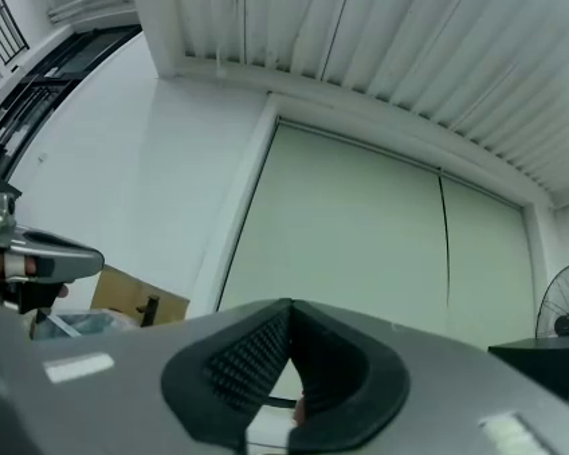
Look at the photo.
The depth at the spot at pixel <250, 223> is 140.0 centimeters.
The distance separating the spot at pixel <197, 223> and the spot at pixel <250, 223> is roughly 36.0 centimeters.
The spot at pixel <340, 173> lies at roughly 158.2 centimeters from the camera.
From the lens, the spot at pixel <326, 28> is about 105.2 centimeters away.
The range from the camera to the spot at pixel <317, 298> is 128.7 centimeters.
Seen from the camera, the spot at pixel <356, 54> lies at a depth of 117.0 centimeters.
The vector from the spot at pixel <317, 298> to the spot at pixel <356, 54> has a length of 182.8 centimeters.
